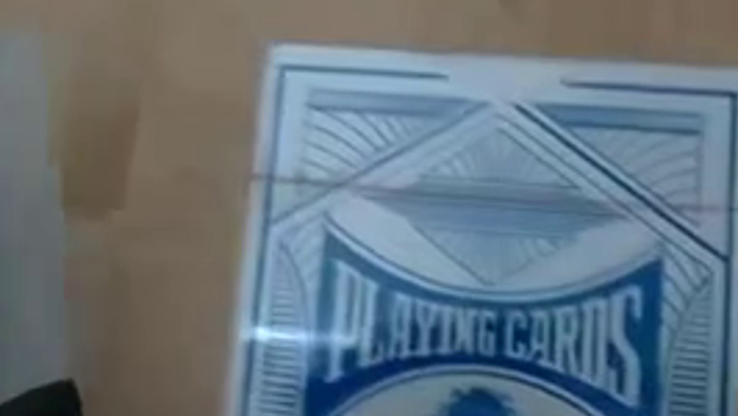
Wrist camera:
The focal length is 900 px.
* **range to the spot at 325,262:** 13.7 cm
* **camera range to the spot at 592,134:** 13.9 cm
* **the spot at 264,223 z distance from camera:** 13.9 cm
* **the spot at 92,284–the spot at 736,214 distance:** 9.8 cm
